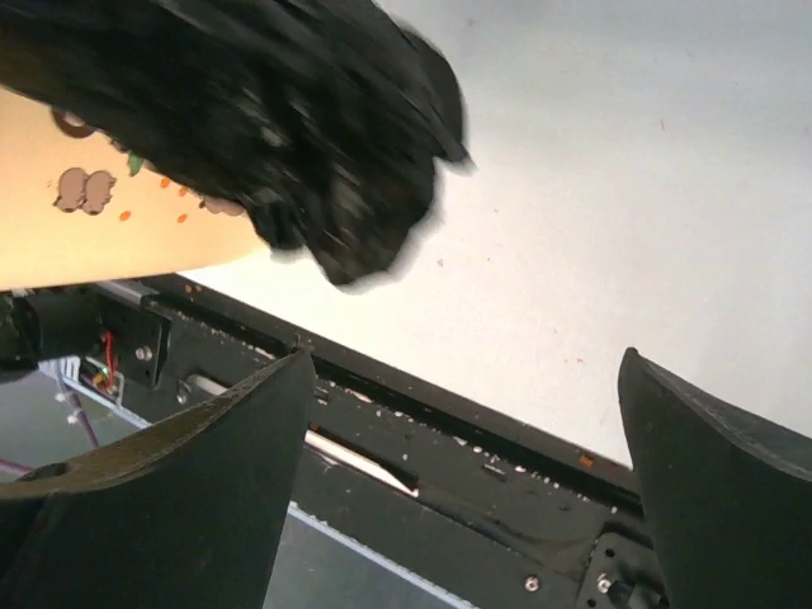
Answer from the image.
Estimate the distance between the fingertips and the trash bag located at <284, 100>. Report lengths in mm. Answer in a sentence. Answer: From the fingertips, the distance to the trash bag located at <284, 100> comes to 81 millimeters.
